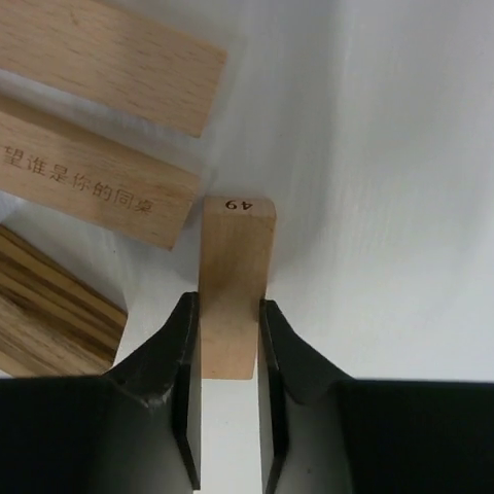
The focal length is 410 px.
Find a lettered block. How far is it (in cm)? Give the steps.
Position in the image: (239, 225)
Opposite edges: (199, 286), (265, 290)
Size in pixels = √((265 - 199)² + (290 - 286)²) = 66 px
True size ≈ 2.2 cm
Depth = focal length × true size / size in pixels = 410 × 2.2 / 66 = 13.7 cm
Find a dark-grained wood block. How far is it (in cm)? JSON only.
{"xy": [7, 304], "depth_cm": 12.7}
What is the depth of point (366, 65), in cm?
12.1
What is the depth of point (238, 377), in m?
0.16
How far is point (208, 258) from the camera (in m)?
0.13
